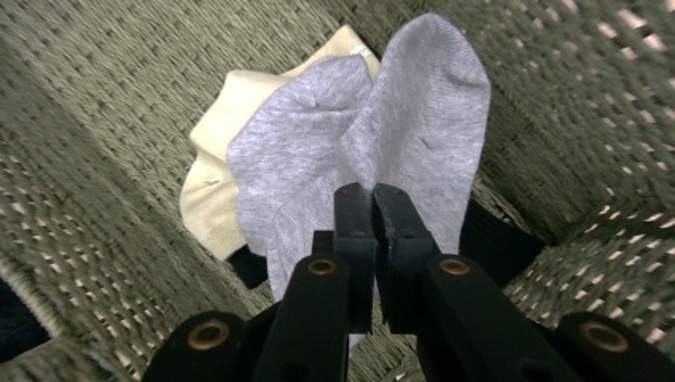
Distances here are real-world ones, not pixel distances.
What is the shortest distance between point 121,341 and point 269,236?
0.322 feet

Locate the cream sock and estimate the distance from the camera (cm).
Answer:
[207,191], 20.0 cm

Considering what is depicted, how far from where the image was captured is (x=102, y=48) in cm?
22.2

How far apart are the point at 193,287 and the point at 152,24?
17.0 centimetres

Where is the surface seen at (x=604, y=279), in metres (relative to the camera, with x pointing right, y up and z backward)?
(0.118, -0.038, -0.150)

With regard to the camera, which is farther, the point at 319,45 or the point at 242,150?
the point at 319,45

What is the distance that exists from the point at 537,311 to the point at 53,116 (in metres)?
0.310

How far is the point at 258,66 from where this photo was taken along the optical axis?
0.214 m

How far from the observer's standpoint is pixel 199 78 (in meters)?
0.217

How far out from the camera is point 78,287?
18.5 centimetres

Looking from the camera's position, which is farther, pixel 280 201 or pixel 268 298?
pixel 268 298

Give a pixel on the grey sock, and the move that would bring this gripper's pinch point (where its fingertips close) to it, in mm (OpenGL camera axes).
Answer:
[319, 152], offset (-17, 27, -48)

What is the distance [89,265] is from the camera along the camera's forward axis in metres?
0.203

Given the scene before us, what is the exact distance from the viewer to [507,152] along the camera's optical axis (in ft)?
0.671

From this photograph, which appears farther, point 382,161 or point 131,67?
point 131,67

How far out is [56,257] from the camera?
0.614ft

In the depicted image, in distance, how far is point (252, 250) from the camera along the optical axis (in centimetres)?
18.7

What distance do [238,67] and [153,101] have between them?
0.195 ft

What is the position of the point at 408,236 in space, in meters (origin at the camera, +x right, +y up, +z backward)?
(0.017, -0.010, -0.080)
